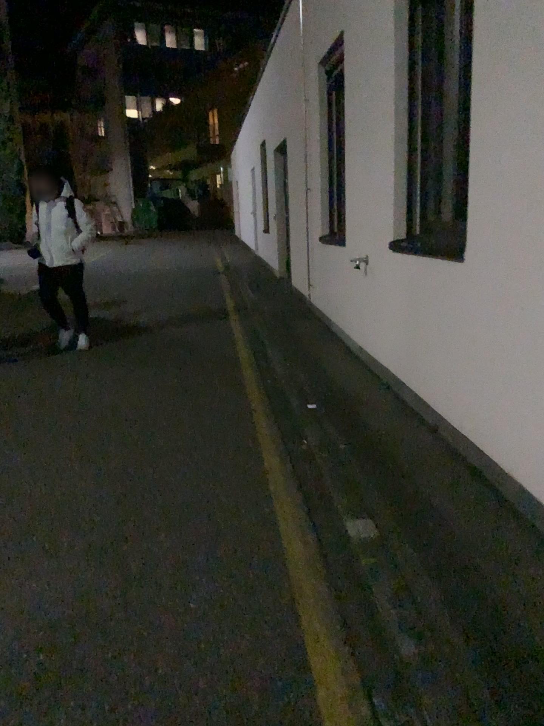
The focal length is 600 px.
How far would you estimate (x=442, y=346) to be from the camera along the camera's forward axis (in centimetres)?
330

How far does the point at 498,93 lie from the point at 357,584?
2.02 metres

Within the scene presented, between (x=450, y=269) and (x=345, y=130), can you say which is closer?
(x=450, y=269)

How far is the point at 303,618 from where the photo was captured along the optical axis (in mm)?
2025

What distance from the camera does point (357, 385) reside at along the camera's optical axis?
4.35 m

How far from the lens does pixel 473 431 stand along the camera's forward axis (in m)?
2.94

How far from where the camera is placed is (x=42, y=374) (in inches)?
196

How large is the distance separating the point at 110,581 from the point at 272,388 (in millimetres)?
2339

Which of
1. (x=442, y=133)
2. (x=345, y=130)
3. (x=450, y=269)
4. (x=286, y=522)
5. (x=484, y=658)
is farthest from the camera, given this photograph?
(x=345, y=130)

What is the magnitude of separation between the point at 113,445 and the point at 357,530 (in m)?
1.65

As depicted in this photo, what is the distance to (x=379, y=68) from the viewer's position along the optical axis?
13.4ft

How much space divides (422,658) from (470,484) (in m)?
1.15

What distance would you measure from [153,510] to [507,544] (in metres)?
1.53

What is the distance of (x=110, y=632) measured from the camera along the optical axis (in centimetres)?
199

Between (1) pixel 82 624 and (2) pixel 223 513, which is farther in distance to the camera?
(2) pixel 223 513

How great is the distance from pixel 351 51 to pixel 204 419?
9.62 feet

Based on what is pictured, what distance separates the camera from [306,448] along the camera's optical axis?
343 centimetres

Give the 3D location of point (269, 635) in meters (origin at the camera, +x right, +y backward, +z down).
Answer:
(-0.01, -1.96, 0.91)

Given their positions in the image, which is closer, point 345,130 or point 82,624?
point 82,624

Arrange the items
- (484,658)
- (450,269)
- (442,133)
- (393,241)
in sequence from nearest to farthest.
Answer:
1. (484,658)
2. (450,269)
3. (442,133)
4. (393,241)

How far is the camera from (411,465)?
307 centimetres

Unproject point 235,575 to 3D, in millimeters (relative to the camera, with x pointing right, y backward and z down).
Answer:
(-135, -2289, 838)

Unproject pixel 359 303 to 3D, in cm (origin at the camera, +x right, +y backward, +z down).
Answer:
(72, -486, -42)
